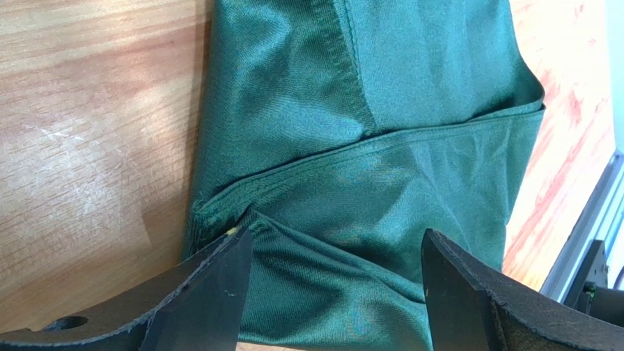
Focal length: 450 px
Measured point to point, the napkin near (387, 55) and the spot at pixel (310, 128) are 6.2 centimetres apart.
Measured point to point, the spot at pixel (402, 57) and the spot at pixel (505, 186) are 13.6 centimetres apart.
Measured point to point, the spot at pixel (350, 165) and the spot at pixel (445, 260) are 8.4 centimetres apart.
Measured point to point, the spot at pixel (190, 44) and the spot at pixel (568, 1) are 41.8 centimetres apart.
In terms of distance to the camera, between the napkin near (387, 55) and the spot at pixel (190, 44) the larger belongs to the napkin near (387, 55).
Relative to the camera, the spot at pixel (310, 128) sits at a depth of 17.6 centimetres.
